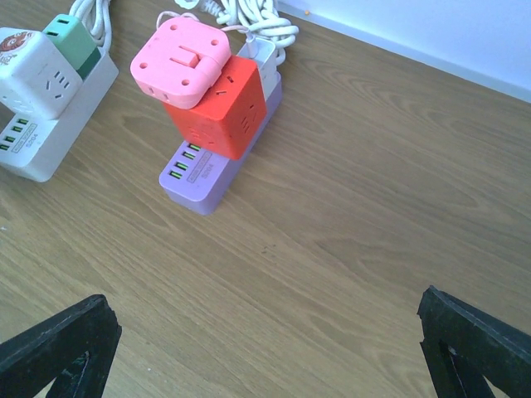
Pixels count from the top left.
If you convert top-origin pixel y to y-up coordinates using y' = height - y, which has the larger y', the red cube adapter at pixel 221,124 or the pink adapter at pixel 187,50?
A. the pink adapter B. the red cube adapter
A
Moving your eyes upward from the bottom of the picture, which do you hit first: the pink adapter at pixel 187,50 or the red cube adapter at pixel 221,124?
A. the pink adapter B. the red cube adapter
B
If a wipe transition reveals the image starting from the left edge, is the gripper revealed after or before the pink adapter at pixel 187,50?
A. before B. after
B
